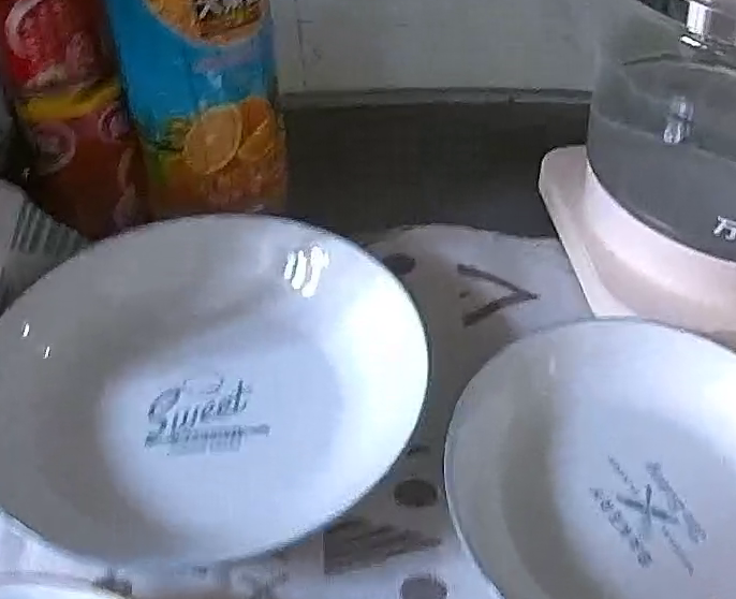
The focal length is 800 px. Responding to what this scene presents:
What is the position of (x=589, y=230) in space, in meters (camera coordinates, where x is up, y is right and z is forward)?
(0.039, 0.117, 0.411)

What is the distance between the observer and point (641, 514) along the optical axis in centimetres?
30.9

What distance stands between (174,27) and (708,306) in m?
0.28

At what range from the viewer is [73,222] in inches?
17.07

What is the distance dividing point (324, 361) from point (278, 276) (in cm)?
5.2

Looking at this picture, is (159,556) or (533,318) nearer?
(159,556)

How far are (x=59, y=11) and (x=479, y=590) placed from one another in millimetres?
332

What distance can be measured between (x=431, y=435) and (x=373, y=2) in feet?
0.83

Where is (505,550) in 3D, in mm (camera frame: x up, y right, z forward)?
(-89, 53, 283)

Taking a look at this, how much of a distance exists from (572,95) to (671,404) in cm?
22.6

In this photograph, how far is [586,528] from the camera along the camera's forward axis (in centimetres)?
30.5

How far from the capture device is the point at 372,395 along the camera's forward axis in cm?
33.7

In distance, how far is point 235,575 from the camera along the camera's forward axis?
28.7cm

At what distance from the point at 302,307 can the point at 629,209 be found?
6.63 inches

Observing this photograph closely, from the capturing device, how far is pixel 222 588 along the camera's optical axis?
11.13 inches

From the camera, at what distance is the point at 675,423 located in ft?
1.11

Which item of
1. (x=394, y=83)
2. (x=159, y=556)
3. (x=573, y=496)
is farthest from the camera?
(x=394, y=83)

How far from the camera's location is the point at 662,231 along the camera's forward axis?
0.37 metres

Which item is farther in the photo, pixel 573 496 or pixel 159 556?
pixel 573 496

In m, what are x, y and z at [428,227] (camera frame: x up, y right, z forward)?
(0.040, 0.033, 0.436)

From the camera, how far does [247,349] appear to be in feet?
1.24

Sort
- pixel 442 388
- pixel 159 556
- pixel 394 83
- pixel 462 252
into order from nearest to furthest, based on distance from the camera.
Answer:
pixel 159 556 < pixel 442 388 < pixel 462 252 < pixel 394 83
